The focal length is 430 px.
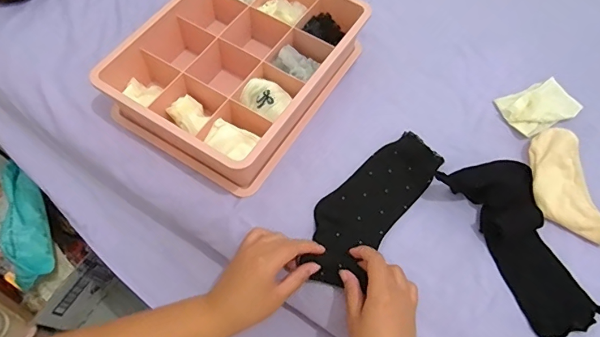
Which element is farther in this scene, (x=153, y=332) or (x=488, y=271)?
(x=488, y=271)

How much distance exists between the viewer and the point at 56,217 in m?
0.940

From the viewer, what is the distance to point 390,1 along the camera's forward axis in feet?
2.247

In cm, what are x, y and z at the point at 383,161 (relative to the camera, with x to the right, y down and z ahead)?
(10.4, -0.8, 53.7)

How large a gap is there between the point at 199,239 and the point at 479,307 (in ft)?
1.088

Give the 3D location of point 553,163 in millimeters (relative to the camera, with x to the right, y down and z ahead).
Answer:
(319, -6, 543)

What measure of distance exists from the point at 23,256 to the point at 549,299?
2.784ft

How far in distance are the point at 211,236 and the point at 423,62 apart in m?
0.389

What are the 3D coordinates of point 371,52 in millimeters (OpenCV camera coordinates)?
(104, -170, 630)

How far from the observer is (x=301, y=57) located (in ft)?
1.860

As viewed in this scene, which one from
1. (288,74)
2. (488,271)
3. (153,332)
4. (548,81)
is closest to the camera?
(153,332)

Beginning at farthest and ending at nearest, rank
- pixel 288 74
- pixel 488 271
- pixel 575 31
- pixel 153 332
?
pixel 575 31
pixel 288 74
pixel 488 271
pixel 153 332

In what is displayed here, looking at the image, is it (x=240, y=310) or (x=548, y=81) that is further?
(x=548, y=81)

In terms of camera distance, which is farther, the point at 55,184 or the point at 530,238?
the point at 55,184

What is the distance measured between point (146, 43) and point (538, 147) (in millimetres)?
520

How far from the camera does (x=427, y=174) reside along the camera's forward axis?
533 millimetres

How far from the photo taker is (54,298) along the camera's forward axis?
0.805 metres

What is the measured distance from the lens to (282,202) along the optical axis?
20.48 inches

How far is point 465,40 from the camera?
650 mm

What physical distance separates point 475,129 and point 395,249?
21.3cm

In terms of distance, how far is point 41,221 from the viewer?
0.835 m

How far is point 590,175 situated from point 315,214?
1.169 ft

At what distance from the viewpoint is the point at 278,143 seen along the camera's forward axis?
549mm
